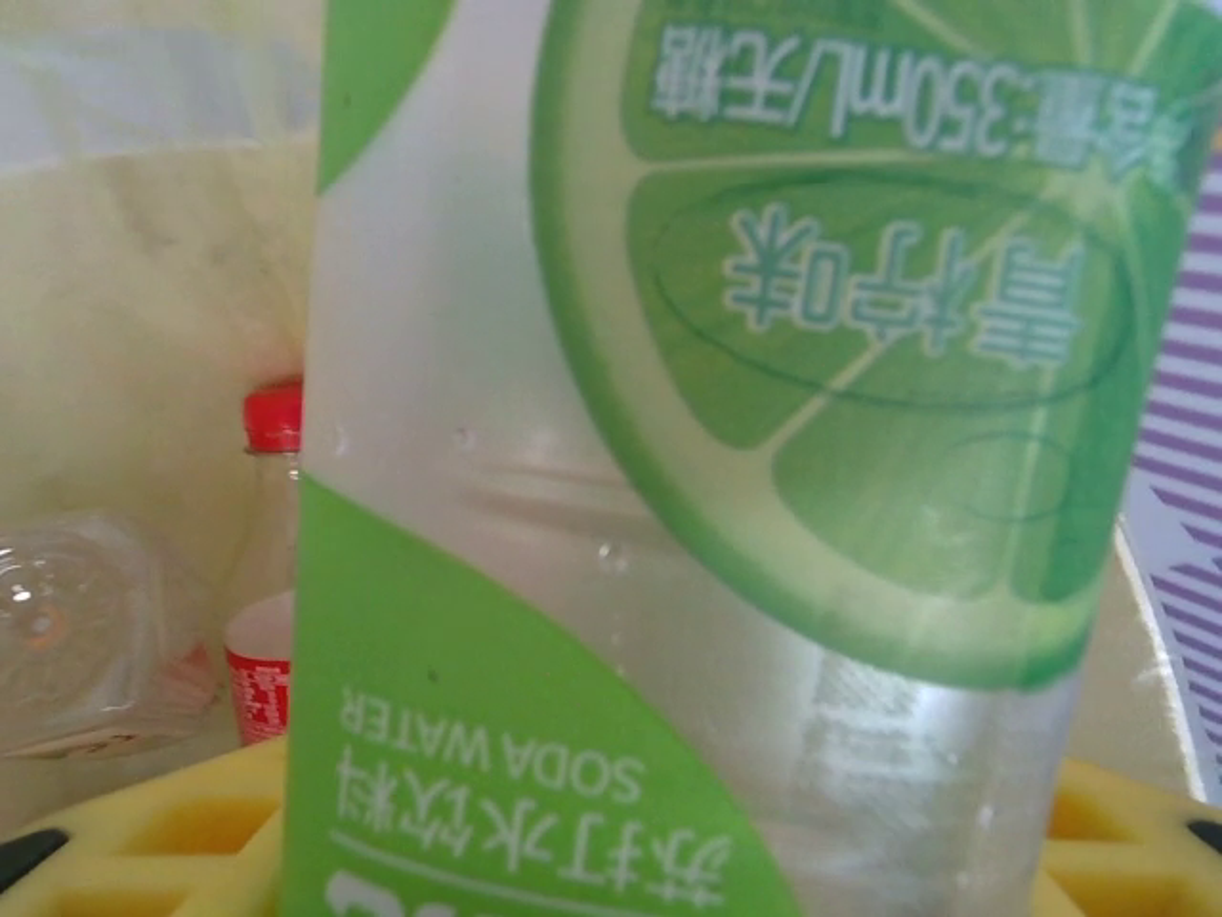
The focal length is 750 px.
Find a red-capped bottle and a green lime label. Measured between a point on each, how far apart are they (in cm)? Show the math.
Red-capped bottle: pixel (270, 425), depth ≈ 23.5 cm
Green lime label: pixel (762, 478), depth ≈ 5.2 cm
Difference in the image plane ≈ 11.6 cm
Depth difference = 23.5 − 5.2 = 18.3 cm
Straight-line distance = √(difference in the image plane² + depth difference²) = √(11.6² + 18.3²) = 21.7 cm
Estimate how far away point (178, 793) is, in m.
0.07
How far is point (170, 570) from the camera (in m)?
0.21
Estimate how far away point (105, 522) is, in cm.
20.6
